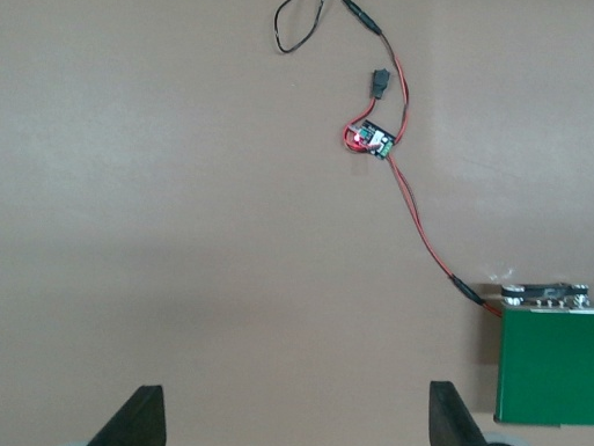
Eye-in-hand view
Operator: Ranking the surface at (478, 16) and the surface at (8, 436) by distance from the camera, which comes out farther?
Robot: The surface at (8, 436).
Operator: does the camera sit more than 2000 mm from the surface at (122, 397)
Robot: No.
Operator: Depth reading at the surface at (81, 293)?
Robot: 663 mm.
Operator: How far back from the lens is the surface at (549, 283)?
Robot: 606 mm.
